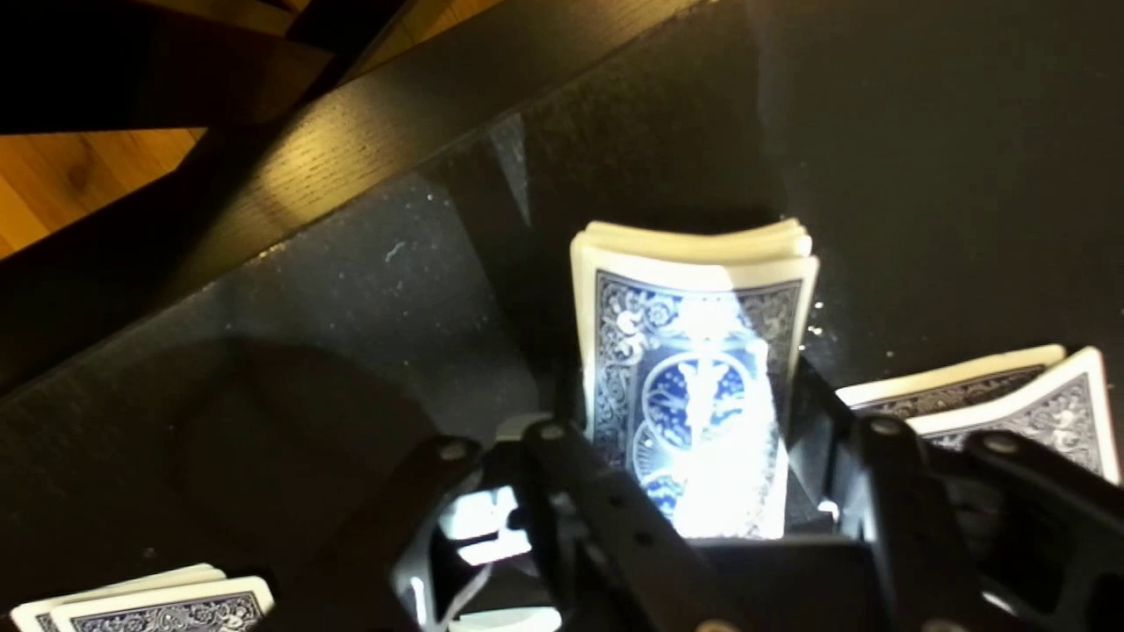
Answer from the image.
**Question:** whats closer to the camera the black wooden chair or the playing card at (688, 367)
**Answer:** Between the playing card at (688, 367) and the black wooden chair, the nearer to the camera turns out to be the playing card.

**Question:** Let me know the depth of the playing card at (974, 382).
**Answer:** From the lens, the playing card at (974, 382) is about 6.6 inches away.

